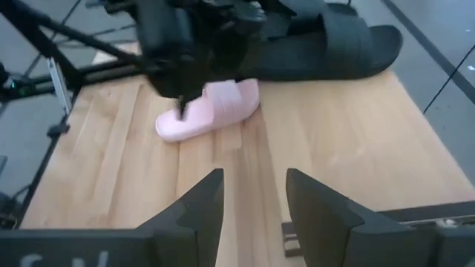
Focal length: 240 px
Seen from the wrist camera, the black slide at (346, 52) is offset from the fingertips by 5.7 inches right.
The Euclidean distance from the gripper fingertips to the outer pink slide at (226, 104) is 16.0 inches.
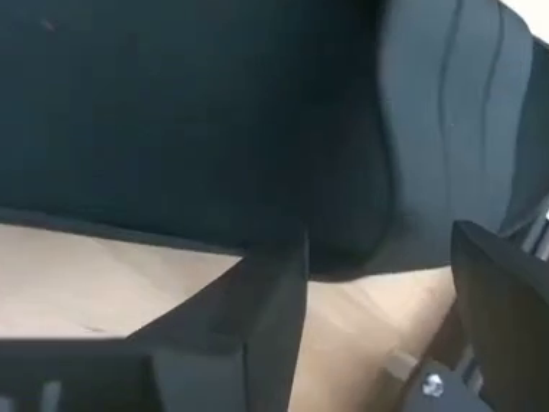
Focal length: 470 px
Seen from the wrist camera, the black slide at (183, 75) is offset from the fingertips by 2.4 inches left.
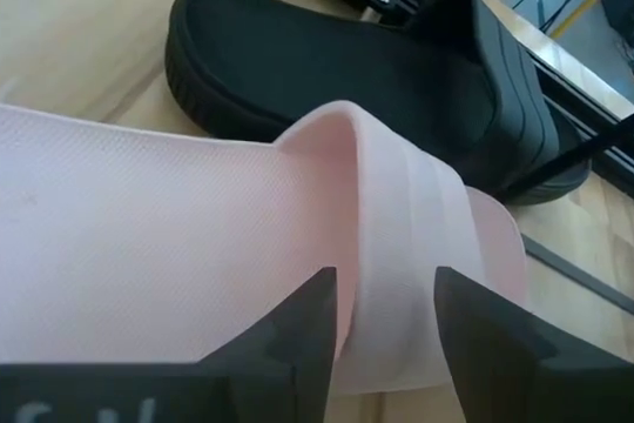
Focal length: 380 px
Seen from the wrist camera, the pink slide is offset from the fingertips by 3.4 inches left.
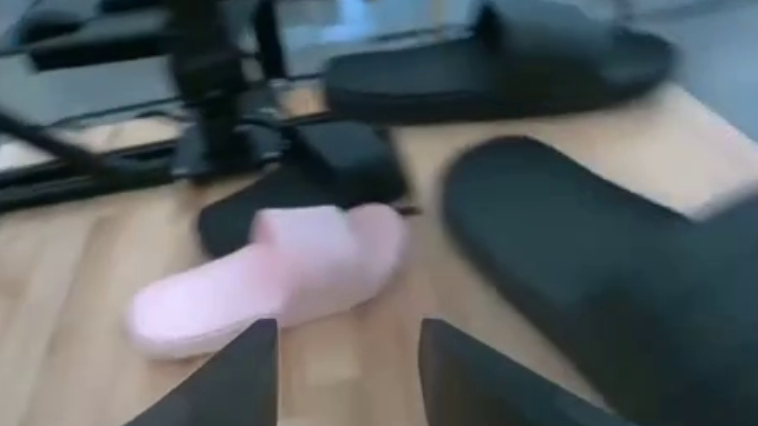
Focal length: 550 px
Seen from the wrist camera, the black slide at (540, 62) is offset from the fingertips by 5.5 inches right.
